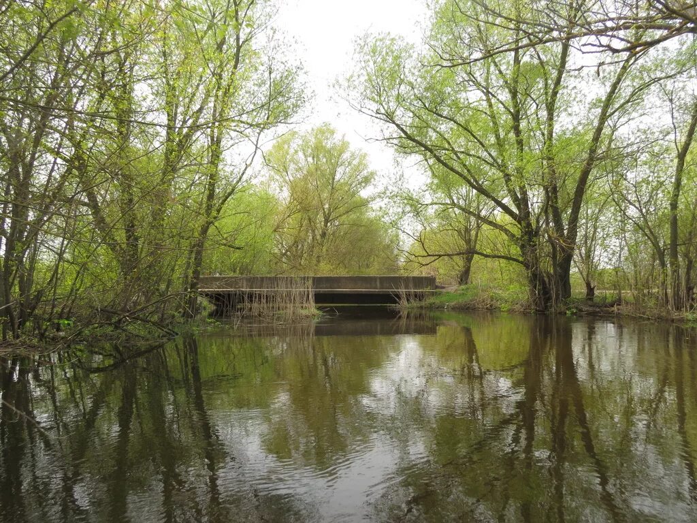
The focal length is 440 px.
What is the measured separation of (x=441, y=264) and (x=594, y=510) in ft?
81.3

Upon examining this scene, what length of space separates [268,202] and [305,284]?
835cm

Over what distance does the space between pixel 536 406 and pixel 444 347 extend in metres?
4.37

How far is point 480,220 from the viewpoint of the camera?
15.8m

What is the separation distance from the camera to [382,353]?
820 centimetres

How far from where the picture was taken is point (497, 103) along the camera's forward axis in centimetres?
1589

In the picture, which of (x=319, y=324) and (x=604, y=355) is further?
(x=319, y=324)

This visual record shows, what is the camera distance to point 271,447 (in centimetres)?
356

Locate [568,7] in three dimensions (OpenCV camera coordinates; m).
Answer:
(1.74, -2.01, 3.50)

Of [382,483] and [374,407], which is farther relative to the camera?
[374,407]

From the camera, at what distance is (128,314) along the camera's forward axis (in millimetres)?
8406

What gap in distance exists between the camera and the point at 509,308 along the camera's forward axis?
1764 centimetres

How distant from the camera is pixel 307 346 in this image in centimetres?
939

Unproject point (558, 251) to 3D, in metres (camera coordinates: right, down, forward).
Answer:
(7.23, -0.34, 15.27)

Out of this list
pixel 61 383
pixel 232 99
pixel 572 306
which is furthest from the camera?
pixel 572 306

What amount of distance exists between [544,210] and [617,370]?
9.59 m

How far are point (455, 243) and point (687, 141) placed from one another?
14373 mm

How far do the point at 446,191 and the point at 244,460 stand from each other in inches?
670

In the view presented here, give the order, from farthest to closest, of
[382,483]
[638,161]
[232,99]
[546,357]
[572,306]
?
[572,306] → [638,161] → [232,99] → [546,357] → [382,483]

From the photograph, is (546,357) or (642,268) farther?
(642,268)

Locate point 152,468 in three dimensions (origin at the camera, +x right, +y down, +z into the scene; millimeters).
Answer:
(-1403, 1481, 3172)

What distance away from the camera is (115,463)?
327 centimetres

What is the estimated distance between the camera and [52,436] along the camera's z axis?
389 centimetres
